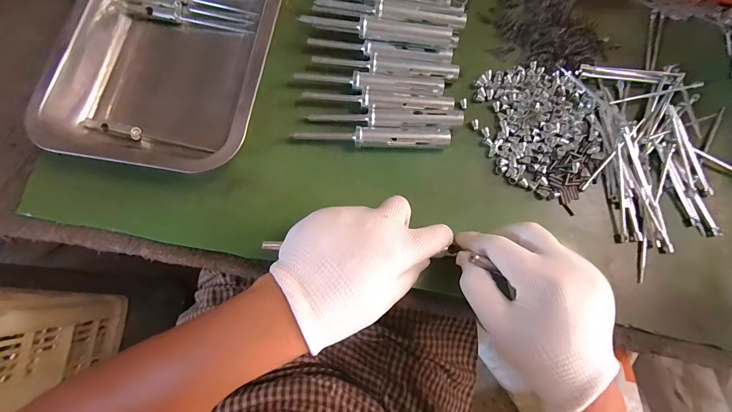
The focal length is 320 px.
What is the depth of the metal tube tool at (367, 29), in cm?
30.5
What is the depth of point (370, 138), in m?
0.286
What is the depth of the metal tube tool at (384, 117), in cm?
29.6
